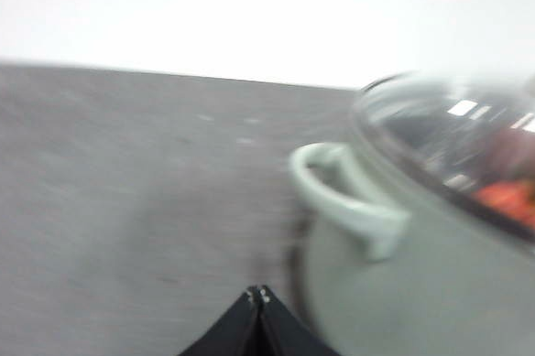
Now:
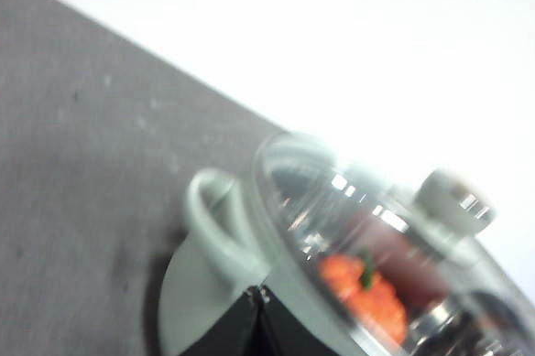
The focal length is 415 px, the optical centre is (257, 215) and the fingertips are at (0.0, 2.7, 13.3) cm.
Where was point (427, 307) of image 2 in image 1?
out of view
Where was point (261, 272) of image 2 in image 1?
[399, 219]
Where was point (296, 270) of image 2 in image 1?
[446, 206]
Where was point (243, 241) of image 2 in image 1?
[368, 196]
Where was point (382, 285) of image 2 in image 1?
out of view
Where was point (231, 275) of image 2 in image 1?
[365, 232]
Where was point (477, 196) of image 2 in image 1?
out of view
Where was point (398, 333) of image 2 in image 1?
out of view
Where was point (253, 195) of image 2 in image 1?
[364, 149]
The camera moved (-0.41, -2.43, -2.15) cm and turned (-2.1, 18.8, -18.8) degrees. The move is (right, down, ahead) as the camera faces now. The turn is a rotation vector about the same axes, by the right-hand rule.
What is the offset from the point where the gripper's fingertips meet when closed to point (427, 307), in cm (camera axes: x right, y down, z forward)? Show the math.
In image 1: out of view, so can't triangulate
Depth by eye ≈ 30.9 cm
Right of the camera ≈ 12.5 cm
Down from the camera ≈ 6.8 cm
From the fingertips = (right, down, depth) - fingertips = (12.5, 6.8, 30.9) - (0.0, 2.7, 13.3) = (12.5, 4.1, 17.6) cm
If I closed now, would that point be between the fingertips? no
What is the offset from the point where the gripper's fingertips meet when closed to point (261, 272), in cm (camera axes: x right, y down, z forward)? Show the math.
In image 1: (399, 219)
Lens distortion: small
Corrected for the turn = (399, 219) rotated by (2.1, -18.8, 18.8) degrees = (254, 226)
Disparity in y = 226 - 272 = -46 px
Pixels from centre = 226 - 215 = 11 px
Depth = (focal length · move down - pixels from centre · move ahead) / disparity = (415 · (-2.43) - 11 · (-2.15)) / (-46) = (-1008.45 - (-23.65)) / (-46) = -984.8 / (-46) = 21.4 cm
Right of the camera = (x - centre x) · depth / focal length = (261 - 257) · 21.4 / 415 = 0.2 cm
Down from the camera = (y - centre y) · depth / focal length = (272 - 215) · 21.4 / 415 = 2.9 cm
From the fingertips = (right, down, depth) - fingertips = (0.2, 2.9, 21.4) - (0.0, 2.7, 13.3) = (0.2, 0.2, 8.1) cm
If I closed now, would that point be between the fingertips? no
